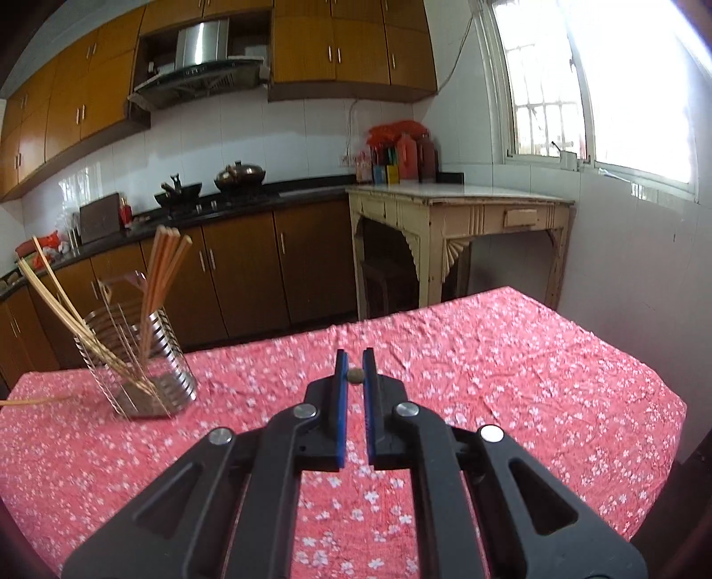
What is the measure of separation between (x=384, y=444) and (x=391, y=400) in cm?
2.0

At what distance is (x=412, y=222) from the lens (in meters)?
0.78

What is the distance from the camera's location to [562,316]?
103.0 centimetres

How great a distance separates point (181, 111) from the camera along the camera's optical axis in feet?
4.27

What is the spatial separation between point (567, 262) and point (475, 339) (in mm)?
981

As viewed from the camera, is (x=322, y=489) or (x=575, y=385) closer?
(x=322, y=489)

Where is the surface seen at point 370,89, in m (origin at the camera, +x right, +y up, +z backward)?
(0.106, 1.351, -1.480)

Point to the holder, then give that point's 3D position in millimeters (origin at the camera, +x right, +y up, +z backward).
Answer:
(133, 359), at (-260, -81, -234)

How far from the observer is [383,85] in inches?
55.00

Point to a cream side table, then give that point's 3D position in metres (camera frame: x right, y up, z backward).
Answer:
(453, 232), at (0.276, 0.164, -0.722)

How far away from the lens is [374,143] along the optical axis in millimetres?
1754

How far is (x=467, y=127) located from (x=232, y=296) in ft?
5.64

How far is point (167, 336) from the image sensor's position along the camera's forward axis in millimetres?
256

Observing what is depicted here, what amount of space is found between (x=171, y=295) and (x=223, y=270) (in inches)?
13.38

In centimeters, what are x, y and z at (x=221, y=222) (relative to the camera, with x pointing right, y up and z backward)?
(-66.2, 33.6, -121.8)

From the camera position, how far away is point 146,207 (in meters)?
1.46

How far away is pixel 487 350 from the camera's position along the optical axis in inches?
14.61

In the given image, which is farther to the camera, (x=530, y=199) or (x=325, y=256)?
(x=325, y=256)

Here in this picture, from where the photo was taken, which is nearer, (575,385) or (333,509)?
(333,509)
